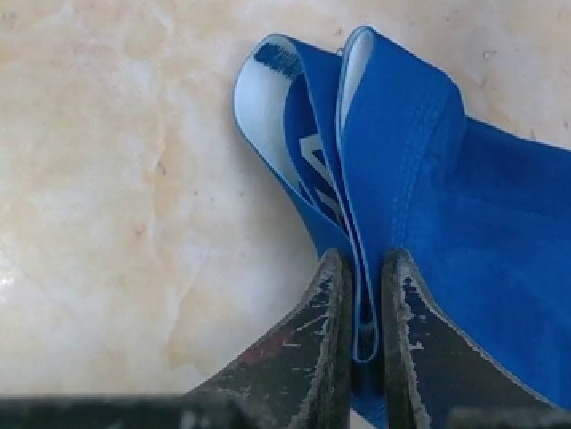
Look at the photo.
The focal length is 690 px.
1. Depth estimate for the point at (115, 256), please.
about 164 millimeters
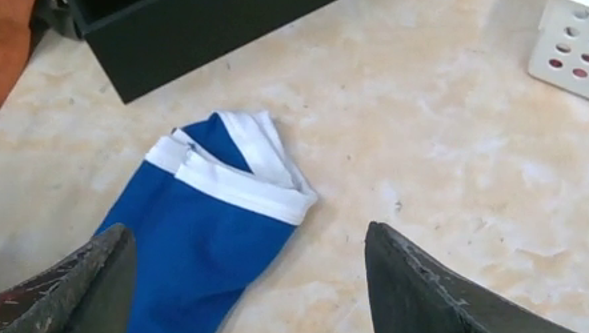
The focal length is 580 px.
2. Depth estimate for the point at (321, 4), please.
about 424 millimeters
